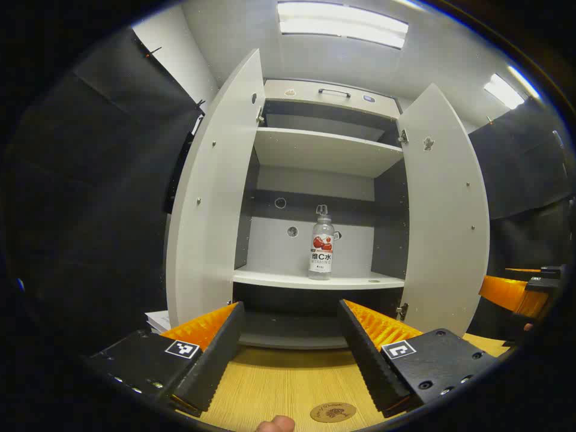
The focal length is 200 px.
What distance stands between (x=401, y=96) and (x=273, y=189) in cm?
234.6

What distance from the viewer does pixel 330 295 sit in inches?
22.75

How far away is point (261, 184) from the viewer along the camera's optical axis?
654 mm

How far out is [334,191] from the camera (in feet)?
2.131

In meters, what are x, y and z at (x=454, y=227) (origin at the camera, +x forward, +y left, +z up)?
(0.267, -0.321, -0.024)

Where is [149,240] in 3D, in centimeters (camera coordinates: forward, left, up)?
(70.7, 63.8, -12.6)

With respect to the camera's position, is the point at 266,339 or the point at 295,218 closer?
the point at 266,339

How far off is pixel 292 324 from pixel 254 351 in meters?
0.201

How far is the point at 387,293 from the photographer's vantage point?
0.477m

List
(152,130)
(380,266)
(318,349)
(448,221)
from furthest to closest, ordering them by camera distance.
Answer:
(152,130) > (380,266) > (318,349) > (448,221)

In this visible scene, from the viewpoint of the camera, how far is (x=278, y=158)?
2.002 ft

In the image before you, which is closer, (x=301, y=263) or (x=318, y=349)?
(x=318, y=349)

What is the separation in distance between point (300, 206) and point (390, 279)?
1.272 ft

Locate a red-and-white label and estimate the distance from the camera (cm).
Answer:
[321,247], 42.7 cm

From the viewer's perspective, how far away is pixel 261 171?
25.91 inches

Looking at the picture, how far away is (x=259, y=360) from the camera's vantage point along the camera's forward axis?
1.025 feet

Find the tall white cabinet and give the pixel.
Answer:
(323, 150)

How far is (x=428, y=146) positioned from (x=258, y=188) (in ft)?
1.790

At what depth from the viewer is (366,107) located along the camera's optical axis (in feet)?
1.560

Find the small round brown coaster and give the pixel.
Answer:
(333, 412)
